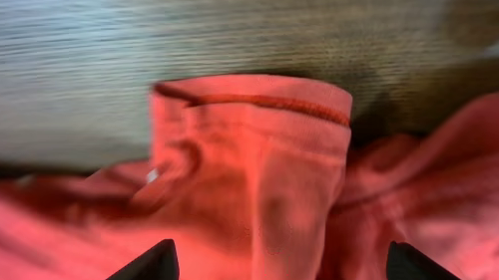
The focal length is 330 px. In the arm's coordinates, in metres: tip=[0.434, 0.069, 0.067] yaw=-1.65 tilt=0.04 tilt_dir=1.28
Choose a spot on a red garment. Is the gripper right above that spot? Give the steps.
Red garment: pixel (282, 221)
Spot straight below the gripper: (293, 171)
Gap right in the picture ≈ -0.004 m
Gap up in the picture ≈ -0.020 m
Picture right, in the arm's axes = (cos(yaw), sin(yaw)) = (cos(-1.65), sin(-1.65)) = (-0.079, -0.997)
Picture up, in the arm's axes = (-sin(yaw), cos(yaw)) = (0.997, -0.079)
Move = gap right × picture right + gap up × picture up = -0.004 × (-0.079, -0.997) + (-0.020) × (0.997, -0.079) = (-0.020, 0.006) m
Goal = tip + move = (0.434, 0.069) + (-0.020, 0.006) = (0.414, 0.075) m
Length of the move = √((-0.020)² + 0.006²) = 0.021 m
Lined up (within 0.02 m)? 0.021 ≥ 0.02, so no
